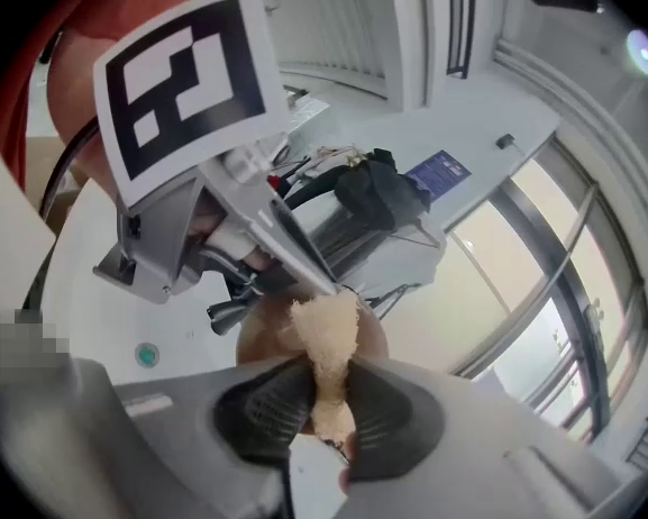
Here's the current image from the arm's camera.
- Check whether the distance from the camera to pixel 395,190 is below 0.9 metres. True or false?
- True.
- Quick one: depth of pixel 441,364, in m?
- Estimated at 0.964 metres.
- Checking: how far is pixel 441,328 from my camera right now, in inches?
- 40.7 inches.
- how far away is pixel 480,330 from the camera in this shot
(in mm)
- Somewhere near 918 millimetres.
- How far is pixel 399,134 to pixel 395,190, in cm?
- Around 98.0 centimetres.
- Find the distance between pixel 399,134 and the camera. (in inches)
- Pixel 399,134 sits about 46.0 inches away.
